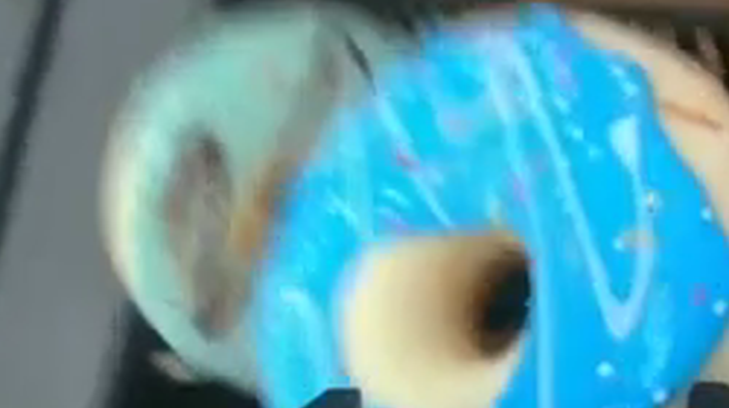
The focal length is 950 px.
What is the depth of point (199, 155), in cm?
18.0
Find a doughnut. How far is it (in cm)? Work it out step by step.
Position in the image: (225, 112)
Edges: (151, 327), (293, 4)
Span in the image = √((293 - 151)² + (327 - 4)²) = 353 px
True span ≈ 7.1 cm
Depth = focal length × true span / span in the image = 950 × 7.1 / 353 = 19.1 cm
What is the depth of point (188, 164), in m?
0.18
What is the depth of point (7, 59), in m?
1.77
